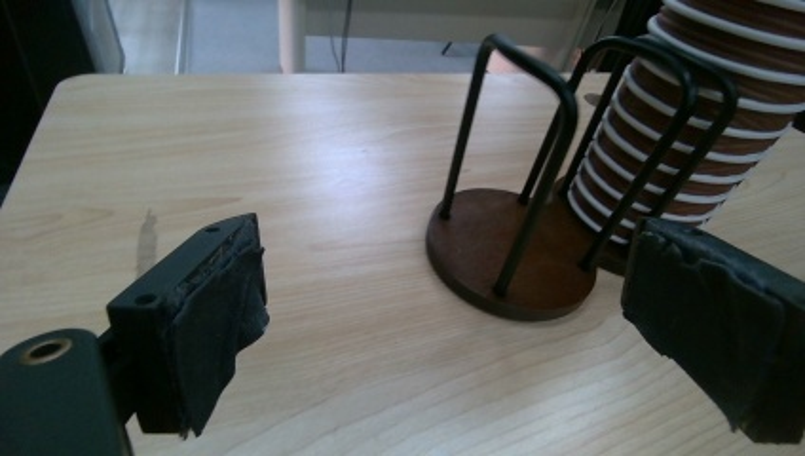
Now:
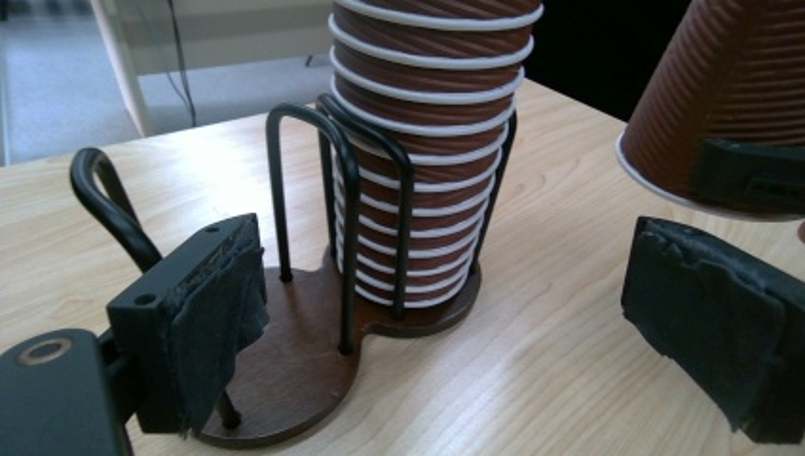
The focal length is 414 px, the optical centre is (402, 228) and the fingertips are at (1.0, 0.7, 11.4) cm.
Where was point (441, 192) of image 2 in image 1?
[737, 140]
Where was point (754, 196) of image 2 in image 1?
out of view
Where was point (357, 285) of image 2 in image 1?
[579, 209]
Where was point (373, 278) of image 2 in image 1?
[603, 205]
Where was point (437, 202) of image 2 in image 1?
[730, 148]
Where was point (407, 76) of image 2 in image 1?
[766, 17]
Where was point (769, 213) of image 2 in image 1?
out of view
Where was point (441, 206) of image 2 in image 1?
[730, 153]
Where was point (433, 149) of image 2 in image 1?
[758, 94]
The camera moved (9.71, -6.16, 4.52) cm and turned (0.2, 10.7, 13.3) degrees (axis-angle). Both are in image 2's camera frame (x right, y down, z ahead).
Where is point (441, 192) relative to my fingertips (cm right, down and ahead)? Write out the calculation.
In image 1: (737, 140)
Lens distortion: small
With the camera's turn undone = (737, 140) rotated by (-0.2, -10.7, -13.3) degrees = (601, 93)
Parallax in x = 601 - 441 = 160 px
Pixels from centre = 601 - 402 = 199 px
Depth = (focal length · move right - pixels from centre · move ahead) / parallax = (414 · 9.71 - 199 · 4.52) / 160 = (4019.94 - 899.48) / 160 = 3120.46 / 160 = 19.5 cm
Right of the camera = (x - centre x) · depth / focal length = (441 - 402) · 19.5 / 414 = 1.8 cm
Down from the camera = (y - centre y) · depth / focal length = (192 - 228) · 19.5 / 414 = -1.7 cm
Offset = (right, down, depth) - fingertips = (1.8, -1.7, 19.5) - (1.0, 0.7, 11.4) = (0.8, -2.4, 8.1) cm
Is that point where the fingertips would close? no
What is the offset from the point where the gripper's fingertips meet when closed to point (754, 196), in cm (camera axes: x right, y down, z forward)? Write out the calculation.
In image 1: out of view, so can't triangulate
Depth ≈ 16.1 cm
Right of the camera ≈ 13.9 cm
Down from the camera ≈ -1.3 cm
Offset = (right, down, depth) - fingertips = (13.9, -1.3, 16.1) - (1.0, 0.7, 11.4) = (12.9, -2.0, 4.7) cm
Is that point where the fingertips would close? no
